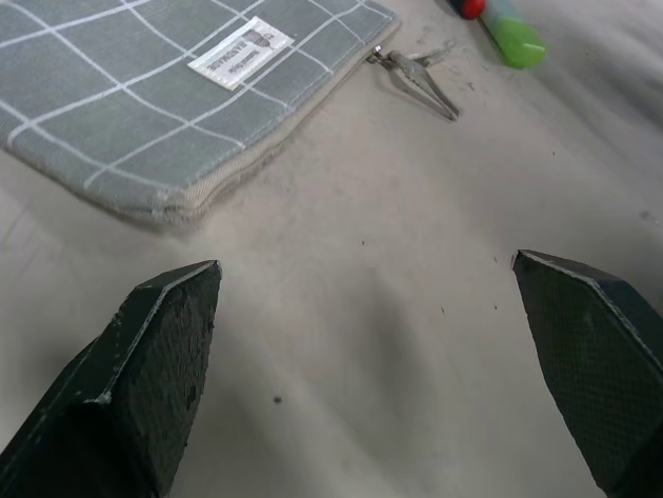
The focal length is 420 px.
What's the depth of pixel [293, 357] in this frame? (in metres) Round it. Pixel [293, 357] sits 0.13 m from the camera.
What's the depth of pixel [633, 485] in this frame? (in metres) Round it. Pixel [633, 485] sits 0.06 m from the camera.
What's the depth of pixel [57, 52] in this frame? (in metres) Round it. Pixel [57, 52] sits 0.17 m from the camera.
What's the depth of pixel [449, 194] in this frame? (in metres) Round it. Pixel [449, 194] sits 0.19 m from the camera.
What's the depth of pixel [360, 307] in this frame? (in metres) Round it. Pixel [360, 307] sits 0.15 m from the camera.
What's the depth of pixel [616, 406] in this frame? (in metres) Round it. Pixel [616, 406] sits 0.06 m from the camera.
